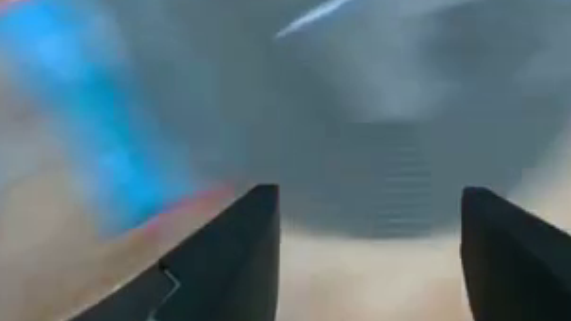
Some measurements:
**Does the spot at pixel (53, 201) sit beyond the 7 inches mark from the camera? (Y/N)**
Y.

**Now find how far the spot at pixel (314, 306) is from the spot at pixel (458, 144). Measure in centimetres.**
Around 11.5 centimetres.

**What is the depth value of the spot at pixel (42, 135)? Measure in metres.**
Around 0.279 metres.

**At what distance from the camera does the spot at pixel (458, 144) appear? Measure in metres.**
Around 0.328 metres.

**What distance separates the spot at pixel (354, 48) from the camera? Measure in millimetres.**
Around 320 millimetres.

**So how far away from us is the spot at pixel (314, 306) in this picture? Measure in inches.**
Around 11.8 inches.

